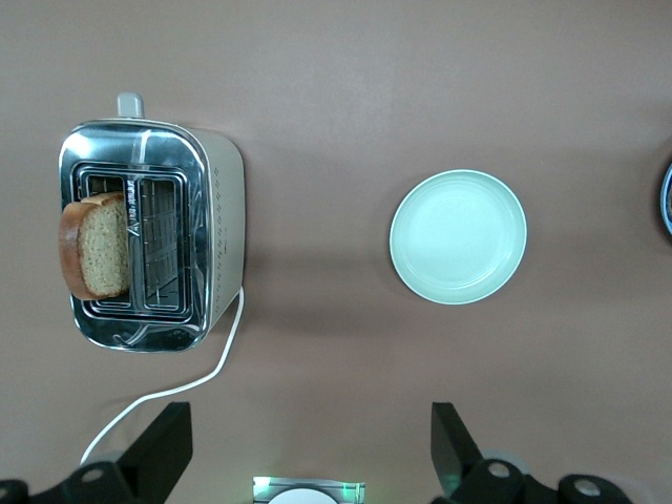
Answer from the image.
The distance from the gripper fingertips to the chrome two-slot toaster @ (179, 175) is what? roughly 32.0 cm
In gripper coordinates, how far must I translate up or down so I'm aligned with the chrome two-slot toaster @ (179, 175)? up by 12.1 cm
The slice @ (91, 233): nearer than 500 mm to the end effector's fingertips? yes
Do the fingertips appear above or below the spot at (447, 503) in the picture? above
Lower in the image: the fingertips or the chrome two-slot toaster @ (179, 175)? the fingertips
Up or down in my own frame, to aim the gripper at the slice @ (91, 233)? up
